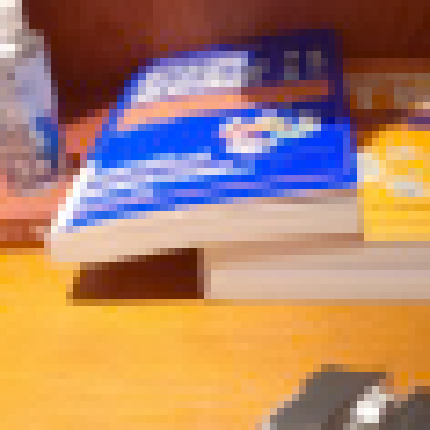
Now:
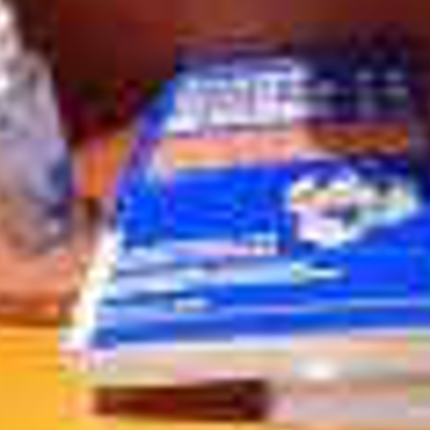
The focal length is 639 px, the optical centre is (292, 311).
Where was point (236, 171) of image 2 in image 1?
[185, 117]
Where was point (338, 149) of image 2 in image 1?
[263, 99]
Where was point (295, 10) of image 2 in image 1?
[237, 14]
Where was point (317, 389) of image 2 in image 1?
[239, 257]
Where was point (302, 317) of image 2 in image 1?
[224, 194]
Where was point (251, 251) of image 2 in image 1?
[191, 161]
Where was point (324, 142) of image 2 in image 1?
[253, 96]
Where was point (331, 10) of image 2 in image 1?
[266, 11]
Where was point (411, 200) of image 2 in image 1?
[314, 123]
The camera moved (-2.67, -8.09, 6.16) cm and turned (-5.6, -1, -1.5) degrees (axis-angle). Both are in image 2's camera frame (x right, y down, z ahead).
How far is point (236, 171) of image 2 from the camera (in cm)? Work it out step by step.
In image 1: (185, 117)
Lens distortion: too large to triangulate
Depth ≈ 27.0 cm
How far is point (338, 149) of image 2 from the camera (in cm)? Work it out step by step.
In image 1: (263, 99)
Lens distortion: too large to triangulate
Depth ≈ 27.0 cm
